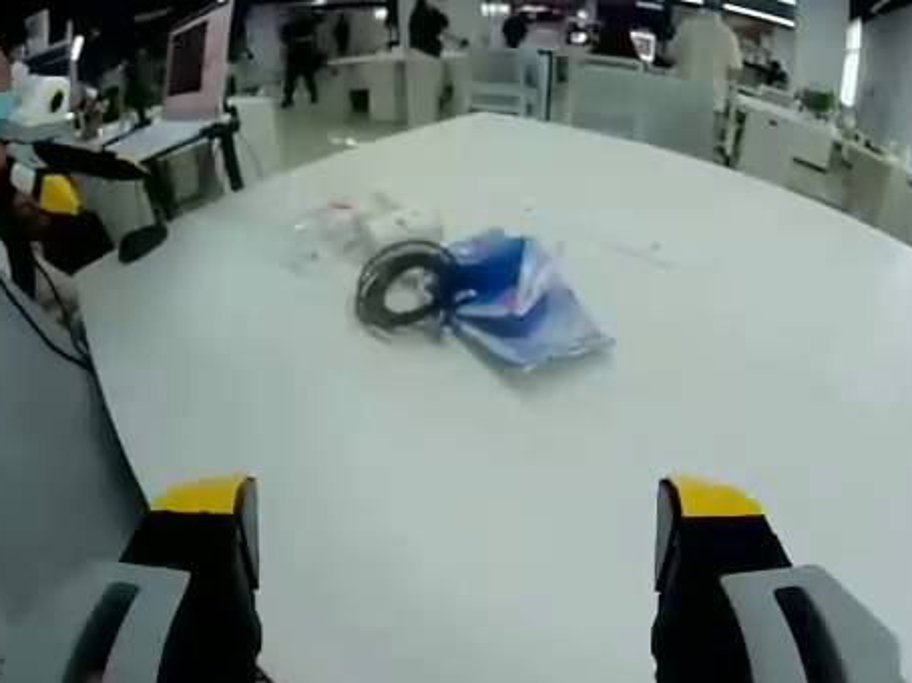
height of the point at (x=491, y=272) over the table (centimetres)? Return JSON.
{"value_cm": 5}
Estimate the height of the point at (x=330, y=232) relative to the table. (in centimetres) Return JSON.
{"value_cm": 3}
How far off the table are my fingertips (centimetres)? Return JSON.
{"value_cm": 14}
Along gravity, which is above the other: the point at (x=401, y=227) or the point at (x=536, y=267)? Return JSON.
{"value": "point at (x=536, y=267)"}
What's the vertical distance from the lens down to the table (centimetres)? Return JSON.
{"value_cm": 26}
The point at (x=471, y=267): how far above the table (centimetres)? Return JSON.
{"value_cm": 4}
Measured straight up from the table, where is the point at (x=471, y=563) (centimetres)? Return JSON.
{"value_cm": 0}
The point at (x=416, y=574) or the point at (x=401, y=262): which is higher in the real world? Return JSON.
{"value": "point at (x=401, y=262)"}
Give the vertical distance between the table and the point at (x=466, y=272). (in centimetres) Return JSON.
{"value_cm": 4}
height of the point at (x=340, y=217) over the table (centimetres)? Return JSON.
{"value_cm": 5}
